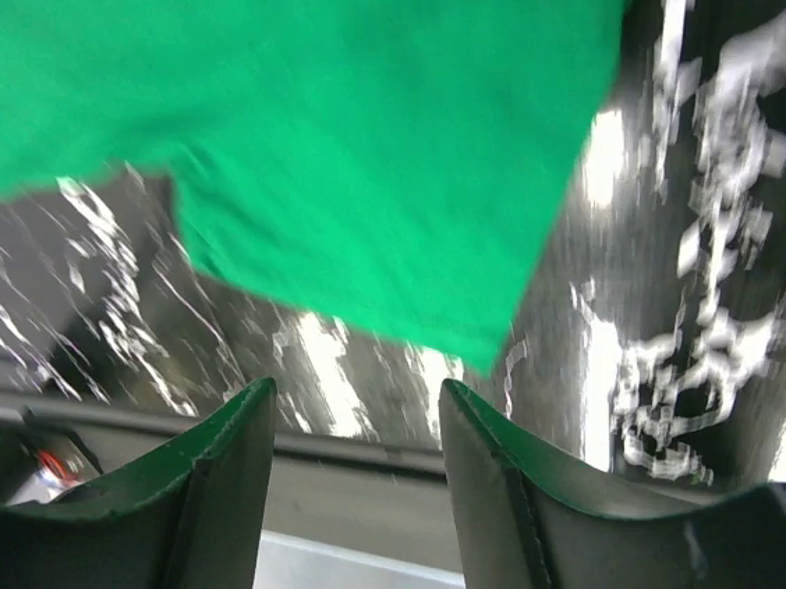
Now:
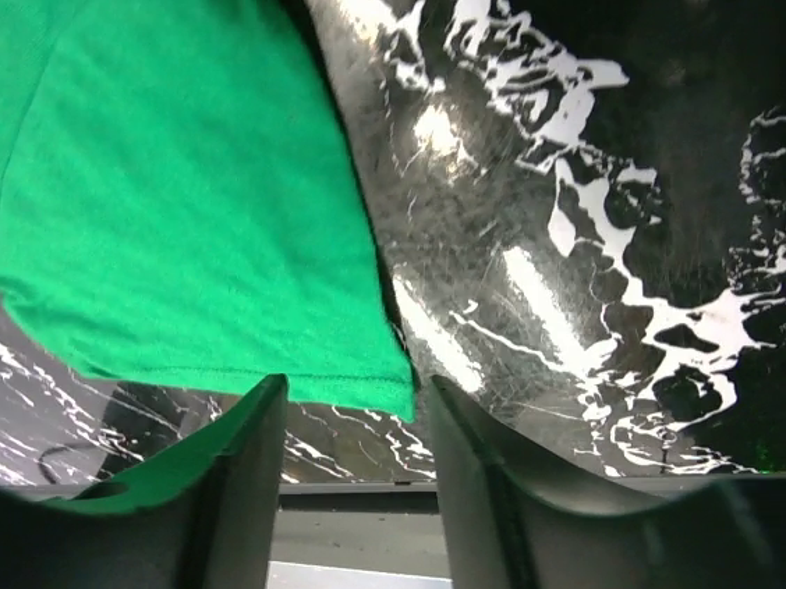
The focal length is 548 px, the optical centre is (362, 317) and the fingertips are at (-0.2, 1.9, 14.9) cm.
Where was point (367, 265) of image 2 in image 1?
[543, 233]
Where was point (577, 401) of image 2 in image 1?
[618, 387]
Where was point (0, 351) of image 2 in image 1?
[97, 220]
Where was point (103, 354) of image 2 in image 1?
[235, 249]
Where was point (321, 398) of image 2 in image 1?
[410, 337]
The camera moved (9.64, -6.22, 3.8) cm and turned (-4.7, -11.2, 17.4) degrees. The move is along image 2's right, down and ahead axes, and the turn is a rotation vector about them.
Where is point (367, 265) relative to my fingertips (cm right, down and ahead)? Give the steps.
Match in image 1: (543, 233)
Lens distortion: small
With the camera's turn undone = (543, 233) rotated by (4.7, 11.2, -17.4) degrees = (630, 104)
Disparity in x = 630 - 367 = 263 px
Pixels from centre = 630 - 362 = 268 px
Depth = (focal length × move right - pixels from centre × move ahead) / disparity = (548 × 9.64 - 268 × 3.8) / 263 = (5282.72 - 1018.4) / 263 = 4264.32 / 263 = 16.2 cm
Right of the camera = (x - centre x) × depth / focal length = (367 - 362) × 16.2 / 548 = 0.1 cm
Down from the camera = (y - centre y) × depth / focal length = (265 - 317) × 16.2 / 548 = -1.5 cm
Offset = (right, down, depth) - fingertips = (0.1, -1.5, 16.2) - (-0.2, 1.9, 14.9) = (0.3, -3.4, 1.3) cm
If I closed now, would that point be between the fingertips? no
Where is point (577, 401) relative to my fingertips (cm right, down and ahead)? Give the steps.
Match in image 1: (618, 387)
Lens distortion: small
With the camera's turn undone = (618, 387) rotated by (4.7, 11.2, -17.4) degrees = (765, 241)
Disparity in x = 765 - 577 = 188 px
Pixels from centre = 765 - 362 = 403 px
Depth = (focal length × move right - pixels from centre × move ahead) / disparity = (548 × 9.64 - 403 × 3.8) / 188 = (5282.72 - 1531.4) / 188 = 3751.32 / 188 = 20.0 cm
Right of the camera = (x - centre x) × depth / focal length = (577 - 362) × 20.0 / 548 = 7.8 cm
Down from the camera = (y - centre y) × depth / focal length = (401 - 317) × 20.0 / 548 = 3.1 cm
Offset = (right, down, depth) - fingertips = (7.8, 3.1, 20.0) - (-0.2, 1.9, 14.9) = (8.0, 1.2, 5.1) cm
If I closed now, would that point be between the fingertips? no
